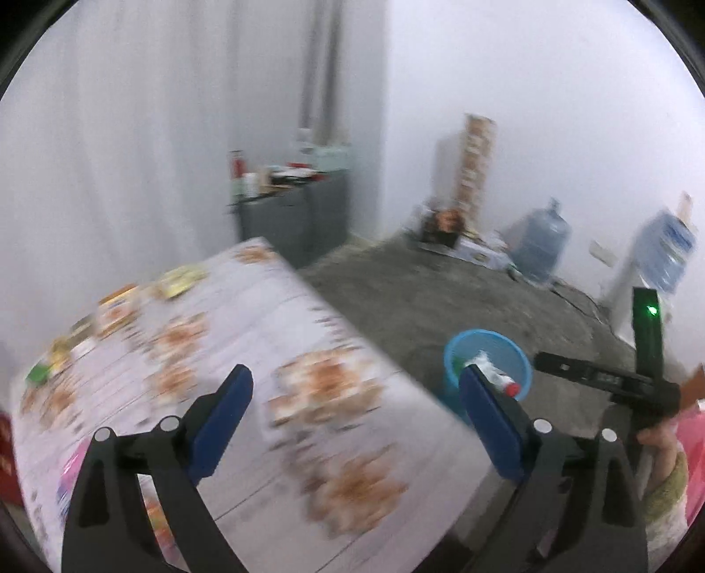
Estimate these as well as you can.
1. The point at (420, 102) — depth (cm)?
119.5
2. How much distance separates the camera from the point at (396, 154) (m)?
1.288
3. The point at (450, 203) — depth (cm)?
161.0
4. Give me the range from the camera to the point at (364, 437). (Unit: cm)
25.5
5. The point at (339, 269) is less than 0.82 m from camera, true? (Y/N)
N
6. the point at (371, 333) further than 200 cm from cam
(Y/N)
N
